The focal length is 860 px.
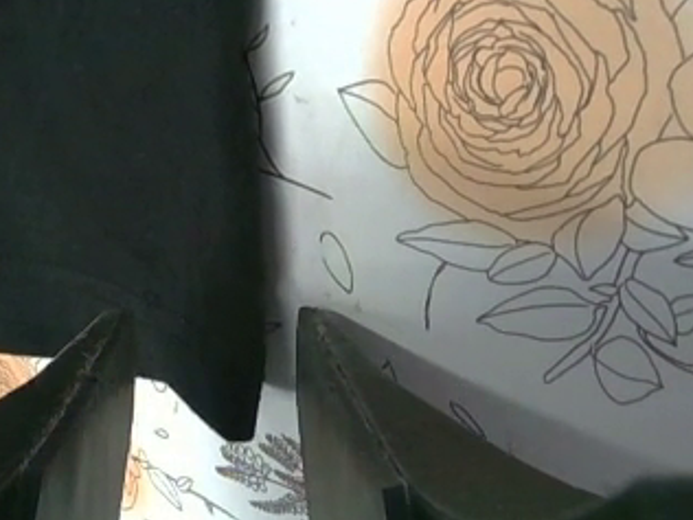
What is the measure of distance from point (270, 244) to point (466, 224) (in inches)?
1.54

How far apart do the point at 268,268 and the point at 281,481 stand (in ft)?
0.15

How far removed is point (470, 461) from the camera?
0.281ft

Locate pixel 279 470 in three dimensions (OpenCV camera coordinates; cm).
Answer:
(-1.4, 4.1, 17.1)

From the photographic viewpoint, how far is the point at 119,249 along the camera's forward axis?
6.77 inches

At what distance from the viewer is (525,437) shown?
0.446 feet

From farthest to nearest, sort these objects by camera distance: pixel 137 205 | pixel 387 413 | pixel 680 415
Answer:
pixel 137 205, pixel 680 415, pixel 387 413

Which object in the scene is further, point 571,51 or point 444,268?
point 444,268

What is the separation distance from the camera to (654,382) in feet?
0.40

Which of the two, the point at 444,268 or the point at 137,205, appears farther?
the point at 137,205

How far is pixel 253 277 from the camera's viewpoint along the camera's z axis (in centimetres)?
15.3

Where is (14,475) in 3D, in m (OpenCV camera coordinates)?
(-0.030, 0.020, 0.075)

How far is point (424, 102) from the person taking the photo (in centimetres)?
12.8

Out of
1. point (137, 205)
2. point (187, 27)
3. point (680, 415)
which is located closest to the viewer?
point (680, 415)

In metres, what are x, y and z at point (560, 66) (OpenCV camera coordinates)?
(0.027, -0.025, 0.115)

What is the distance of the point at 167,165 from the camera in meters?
0.16

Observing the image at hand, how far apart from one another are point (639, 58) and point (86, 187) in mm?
109

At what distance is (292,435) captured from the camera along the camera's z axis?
16.6 centimetres

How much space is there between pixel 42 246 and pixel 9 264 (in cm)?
1.5

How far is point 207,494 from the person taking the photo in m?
0.19

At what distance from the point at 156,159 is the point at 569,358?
0.260 ft
